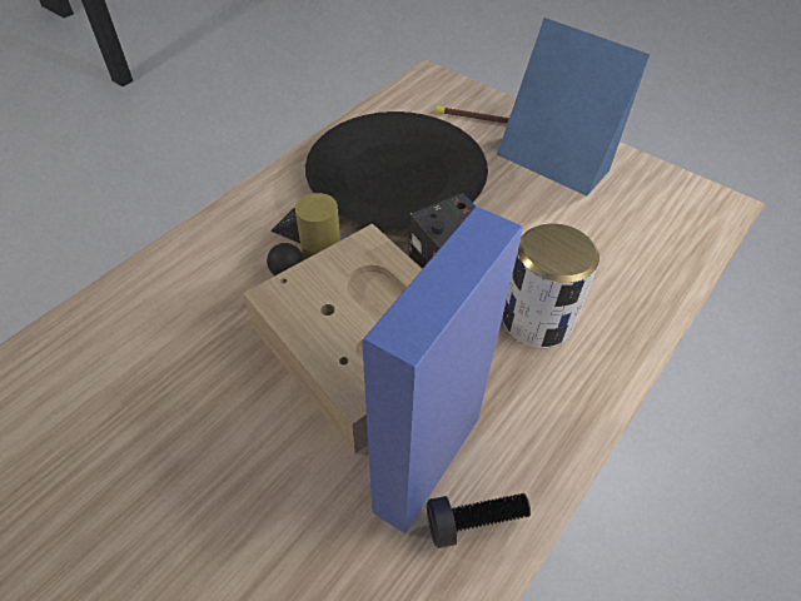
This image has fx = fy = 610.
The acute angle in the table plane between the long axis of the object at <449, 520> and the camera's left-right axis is 12 deg.
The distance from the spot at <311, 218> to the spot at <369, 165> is 19 cm.
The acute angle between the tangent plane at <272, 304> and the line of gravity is 90 deg.
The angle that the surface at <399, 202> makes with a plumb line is 90 deg.
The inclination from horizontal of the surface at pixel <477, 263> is 0 deg.
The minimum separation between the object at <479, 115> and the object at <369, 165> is 4 cm.
